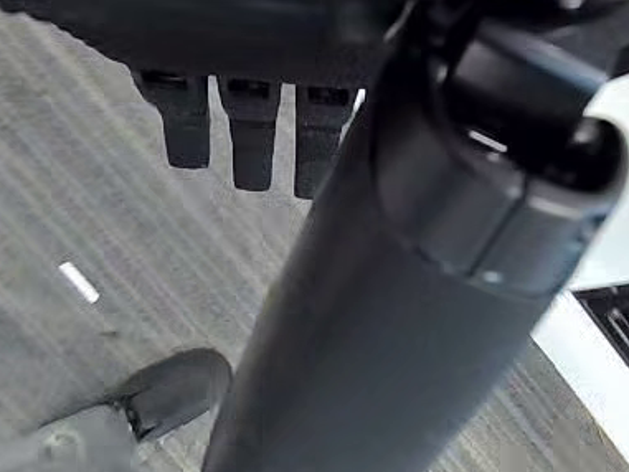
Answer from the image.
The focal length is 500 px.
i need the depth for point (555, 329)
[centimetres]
around 76.2cm
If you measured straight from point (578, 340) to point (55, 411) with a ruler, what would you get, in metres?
around 0.682m
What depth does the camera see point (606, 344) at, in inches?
around 27.2in
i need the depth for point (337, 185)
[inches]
around 2.6in
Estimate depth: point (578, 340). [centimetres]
around 73.7cm
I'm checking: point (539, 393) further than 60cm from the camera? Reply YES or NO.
YES
